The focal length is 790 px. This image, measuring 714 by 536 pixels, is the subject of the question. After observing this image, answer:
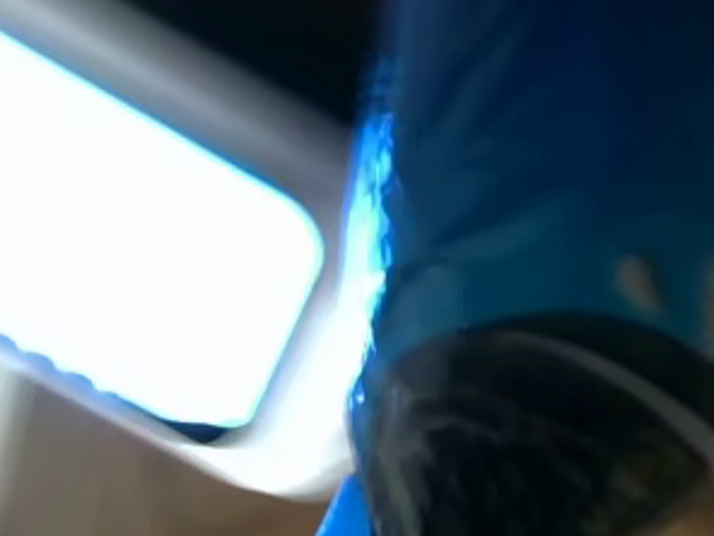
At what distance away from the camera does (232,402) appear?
0.160 m

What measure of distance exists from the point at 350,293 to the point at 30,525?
0.343 meters

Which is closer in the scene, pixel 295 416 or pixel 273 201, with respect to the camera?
pixel 273 201

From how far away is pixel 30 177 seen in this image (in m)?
0.149

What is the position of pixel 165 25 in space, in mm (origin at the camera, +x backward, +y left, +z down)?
(-149, 36, -46)

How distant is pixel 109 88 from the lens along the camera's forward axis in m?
0.133

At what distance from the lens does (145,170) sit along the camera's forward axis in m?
0.138

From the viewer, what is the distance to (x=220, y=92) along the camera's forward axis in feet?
0.456

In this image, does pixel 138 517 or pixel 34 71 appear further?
pixel 138 517

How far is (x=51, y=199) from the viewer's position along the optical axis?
0.491 ft

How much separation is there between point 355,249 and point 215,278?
0.097ft

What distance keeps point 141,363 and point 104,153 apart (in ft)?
0.155

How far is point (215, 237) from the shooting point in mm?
141

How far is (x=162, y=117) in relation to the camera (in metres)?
0.133

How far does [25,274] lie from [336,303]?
0.226 ft

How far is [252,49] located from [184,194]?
0.058m

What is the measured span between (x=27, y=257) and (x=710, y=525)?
0.159 metres

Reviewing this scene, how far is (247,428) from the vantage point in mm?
161

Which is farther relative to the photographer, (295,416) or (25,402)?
(25,402)

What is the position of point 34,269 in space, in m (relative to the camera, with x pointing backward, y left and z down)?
(-0.161, 0.064, 0.000)

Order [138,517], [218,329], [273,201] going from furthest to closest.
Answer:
[138,517], [218,329], [273,201]

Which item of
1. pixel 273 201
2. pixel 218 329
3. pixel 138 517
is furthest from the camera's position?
pixel 138 517

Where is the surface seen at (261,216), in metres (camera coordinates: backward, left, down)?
(-0.134, 0.016, -0.009)
